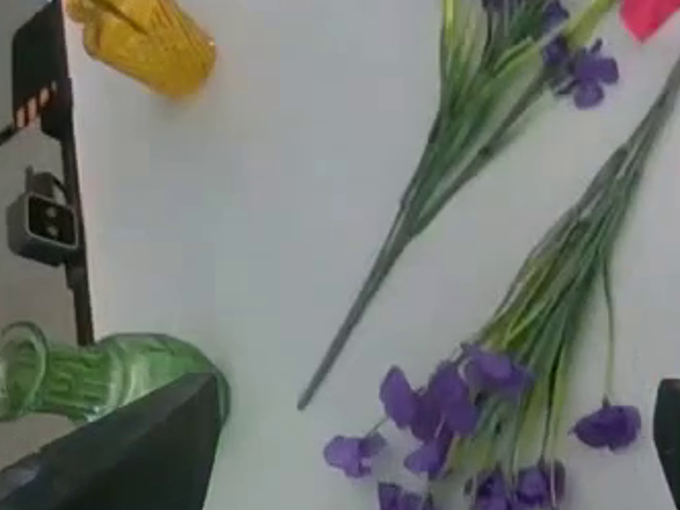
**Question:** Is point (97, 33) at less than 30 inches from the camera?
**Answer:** Yep

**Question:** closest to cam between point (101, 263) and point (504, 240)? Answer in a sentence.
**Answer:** Of point (101, 263) and point (504, 240), the camera is closer to point (504, 240).

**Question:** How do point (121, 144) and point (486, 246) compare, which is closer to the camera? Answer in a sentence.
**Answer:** Between point (121, 144) and point (486, 246), the one more in the foreground is point (486, 246).

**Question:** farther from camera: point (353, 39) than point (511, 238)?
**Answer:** Yep

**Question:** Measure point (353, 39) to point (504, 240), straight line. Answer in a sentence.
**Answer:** Point (353, 39) and point (504, 240) sit about 7.7 inches from each other.

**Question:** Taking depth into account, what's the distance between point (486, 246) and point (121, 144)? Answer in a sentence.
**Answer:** Measured point to point, point (486, 246) and point (121, 144) are 13.9 inches apart.

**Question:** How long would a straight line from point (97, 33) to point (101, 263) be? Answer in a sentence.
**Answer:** The 3D distance between point (97, 33) and point (101, 263) comes to 6.8 inches.

